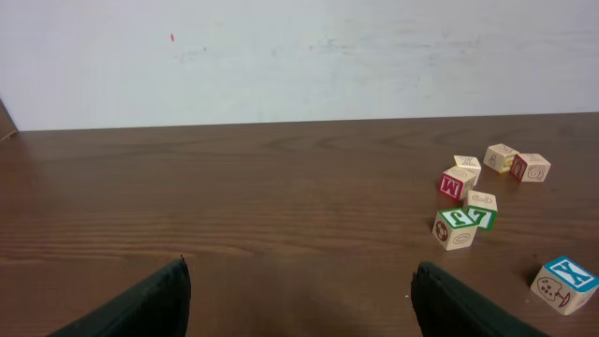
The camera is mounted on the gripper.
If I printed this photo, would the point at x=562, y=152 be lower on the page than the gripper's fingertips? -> nope
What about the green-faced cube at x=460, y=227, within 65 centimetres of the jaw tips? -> yep
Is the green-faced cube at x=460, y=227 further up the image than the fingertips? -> yep
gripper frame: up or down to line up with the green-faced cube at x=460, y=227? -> down
